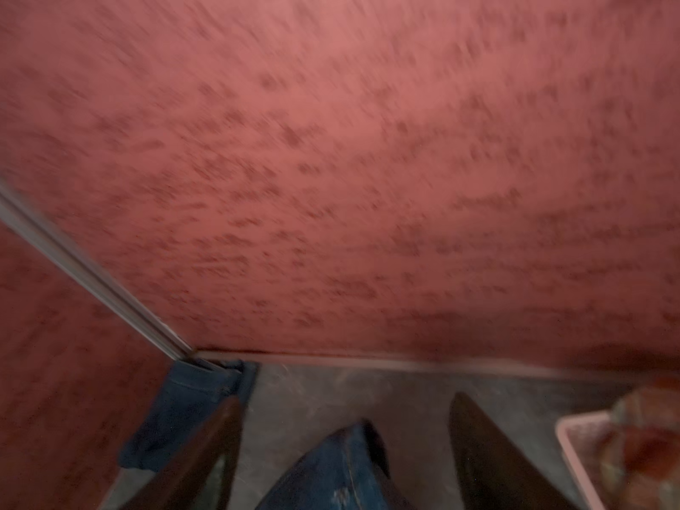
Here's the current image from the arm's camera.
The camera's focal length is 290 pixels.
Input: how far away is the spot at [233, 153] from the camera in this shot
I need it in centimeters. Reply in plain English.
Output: The spot at [233, 153] is at a depth of 33.8 centimeters.
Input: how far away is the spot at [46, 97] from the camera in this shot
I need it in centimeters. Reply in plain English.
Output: The spot at [46, 97] is at a depth of 34.6 centimeters.
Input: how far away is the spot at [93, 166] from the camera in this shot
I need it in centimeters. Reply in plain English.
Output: The spot at [93, 166] is at a depth of 40.7 centimeters.
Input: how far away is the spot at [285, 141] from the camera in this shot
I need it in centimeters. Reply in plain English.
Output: The spot at [285, 141] is at a depth of 31.1 centimeters.
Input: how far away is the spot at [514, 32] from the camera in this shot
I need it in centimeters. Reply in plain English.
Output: The spot at [514, 32] is at a depth of 21.2 centimeters.
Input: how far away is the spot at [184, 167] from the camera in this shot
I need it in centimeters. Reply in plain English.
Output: The spot at [184, 167] is at a depth of 37.0 centimeters.
